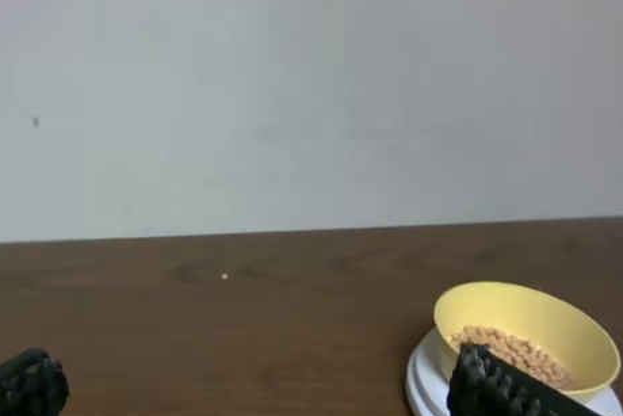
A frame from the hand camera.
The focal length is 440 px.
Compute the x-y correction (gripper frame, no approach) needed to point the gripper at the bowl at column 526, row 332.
right: 21.8cm, down: 16.7cm

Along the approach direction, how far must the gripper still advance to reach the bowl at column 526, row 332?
21.2cm

